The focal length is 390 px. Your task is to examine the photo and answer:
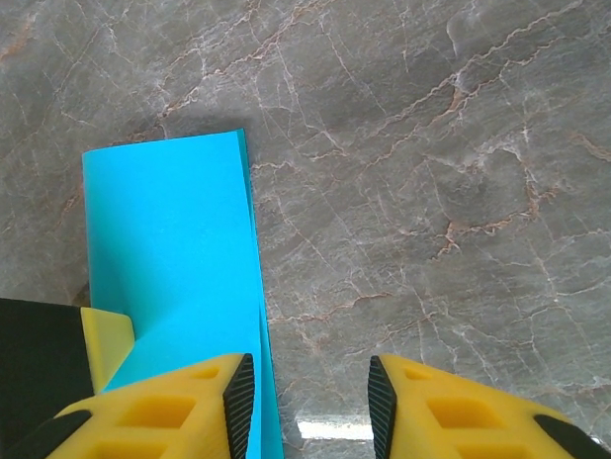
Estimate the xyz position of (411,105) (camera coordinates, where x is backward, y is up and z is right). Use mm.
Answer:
(-151, 49, 42)

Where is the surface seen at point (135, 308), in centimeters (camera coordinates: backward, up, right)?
(-19.5, -3.9, -8.5)

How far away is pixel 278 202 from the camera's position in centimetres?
17.4

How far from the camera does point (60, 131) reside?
8.69 inches

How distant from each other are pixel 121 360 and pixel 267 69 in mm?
144

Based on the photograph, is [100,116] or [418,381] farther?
[100,116]

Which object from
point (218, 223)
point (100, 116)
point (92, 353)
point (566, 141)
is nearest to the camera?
point (566, 141)

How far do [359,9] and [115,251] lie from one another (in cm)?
16.2

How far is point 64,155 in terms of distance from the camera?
220mm

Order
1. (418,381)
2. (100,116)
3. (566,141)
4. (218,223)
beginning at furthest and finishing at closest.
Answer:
(100,116) > (218,223) > (566,141) > (418,381)

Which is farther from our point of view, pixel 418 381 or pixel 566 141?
pixel 566 141

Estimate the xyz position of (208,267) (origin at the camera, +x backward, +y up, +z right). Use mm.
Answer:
(-186, -18, -47)

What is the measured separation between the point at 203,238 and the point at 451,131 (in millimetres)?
120

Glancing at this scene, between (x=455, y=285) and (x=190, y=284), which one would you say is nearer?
(x=455, y=285)

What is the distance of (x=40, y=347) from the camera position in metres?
0.14

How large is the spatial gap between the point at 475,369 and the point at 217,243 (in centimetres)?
12.3

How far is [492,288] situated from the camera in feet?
0.47

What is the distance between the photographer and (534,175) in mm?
137

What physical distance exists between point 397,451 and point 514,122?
0.12 meters

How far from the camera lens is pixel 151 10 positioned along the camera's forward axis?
0.635 feet

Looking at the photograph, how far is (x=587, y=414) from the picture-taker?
0.14m

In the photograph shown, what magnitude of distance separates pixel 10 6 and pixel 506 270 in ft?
1.00

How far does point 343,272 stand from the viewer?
165 mm
